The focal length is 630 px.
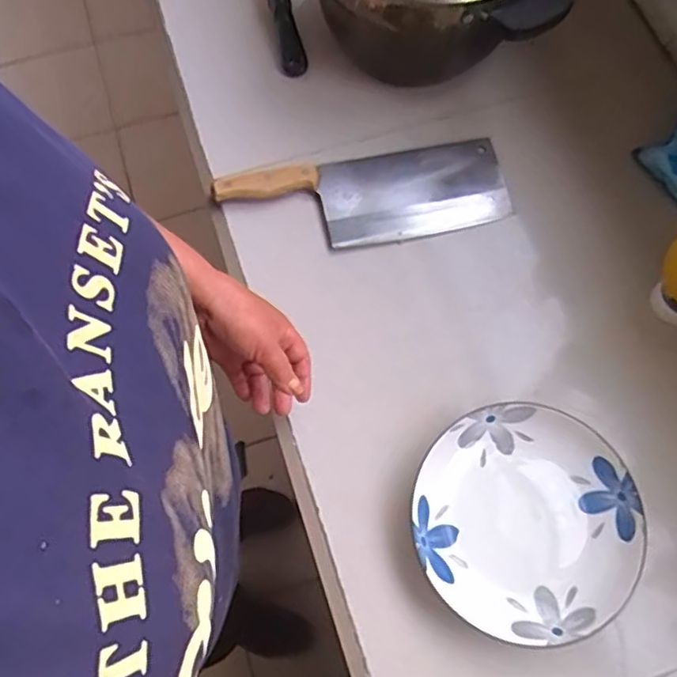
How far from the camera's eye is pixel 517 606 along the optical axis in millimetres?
542

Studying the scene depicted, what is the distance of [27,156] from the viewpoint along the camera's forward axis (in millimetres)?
257

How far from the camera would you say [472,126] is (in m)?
0.76

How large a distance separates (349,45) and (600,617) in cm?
63.9

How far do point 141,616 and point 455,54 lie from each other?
602 millimetres

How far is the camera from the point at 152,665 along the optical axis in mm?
211

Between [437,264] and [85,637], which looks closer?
[85,637]

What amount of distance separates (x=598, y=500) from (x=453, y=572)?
14.6 cm

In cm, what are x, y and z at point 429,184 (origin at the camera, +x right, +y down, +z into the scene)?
(10.0, -17.0, 69.7)

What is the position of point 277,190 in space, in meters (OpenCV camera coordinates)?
(-0.067, -0.161, 0.687)

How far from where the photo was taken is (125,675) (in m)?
0.20

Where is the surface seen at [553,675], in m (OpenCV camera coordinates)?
(0.179, 0.282, 0.527)

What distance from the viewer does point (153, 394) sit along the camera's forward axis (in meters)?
0.26

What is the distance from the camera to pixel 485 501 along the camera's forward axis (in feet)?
1.90

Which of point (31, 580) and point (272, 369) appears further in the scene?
point (272, 369)

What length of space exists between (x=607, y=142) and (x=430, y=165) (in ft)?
0.70

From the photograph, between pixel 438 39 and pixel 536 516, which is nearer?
pixel 536 516

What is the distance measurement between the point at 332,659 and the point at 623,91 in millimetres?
984

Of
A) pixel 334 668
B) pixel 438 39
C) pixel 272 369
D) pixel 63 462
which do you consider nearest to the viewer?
pixel 63 462

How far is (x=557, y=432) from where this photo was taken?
58.7 cm

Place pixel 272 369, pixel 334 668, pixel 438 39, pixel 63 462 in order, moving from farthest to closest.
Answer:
pixel 334 668
pixel 438 39
pixel 272 369
pixel 63 462

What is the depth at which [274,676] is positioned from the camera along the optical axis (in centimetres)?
112.9

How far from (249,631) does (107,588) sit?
1.08 meters
